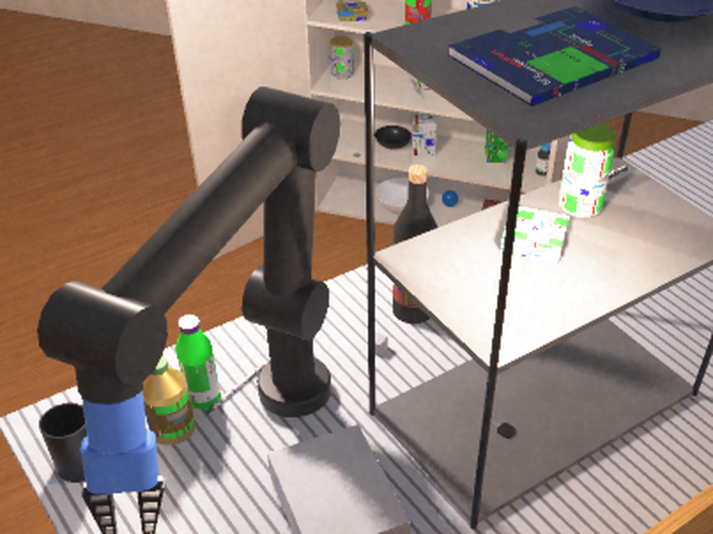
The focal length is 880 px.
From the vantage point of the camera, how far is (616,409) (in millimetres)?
1413

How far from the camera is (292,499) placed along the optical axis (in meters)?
1.230

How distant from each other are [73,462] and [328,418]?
15.10 inches

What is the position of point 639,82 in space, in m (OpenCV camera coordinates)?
(0.307, -0.200, 0.955)

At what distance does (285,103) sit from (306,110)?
0.032 m

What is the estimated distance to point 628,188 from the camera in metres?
1.360

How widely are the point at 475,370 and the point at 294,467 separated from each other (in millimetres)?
381

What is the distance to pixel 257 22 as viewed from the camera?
8.541ft

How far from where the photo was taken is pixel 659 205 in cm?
132.2

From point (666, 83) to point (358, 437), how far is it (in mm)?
670

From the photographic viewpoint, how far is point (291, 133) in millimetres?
1179

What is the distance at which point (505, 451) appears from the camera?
1.348 meters

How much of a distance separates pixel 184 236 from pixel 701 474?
2.816 feet

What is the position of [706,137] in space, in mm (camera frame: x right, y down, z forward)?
(853, -318, 2121)

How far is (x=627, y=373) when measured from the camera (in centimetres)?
147.7

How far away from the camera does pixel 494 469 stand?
1.321 metres

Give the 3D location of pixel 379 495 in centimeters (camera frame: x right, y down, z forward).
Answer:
(3.2, 32.4, 123.0)
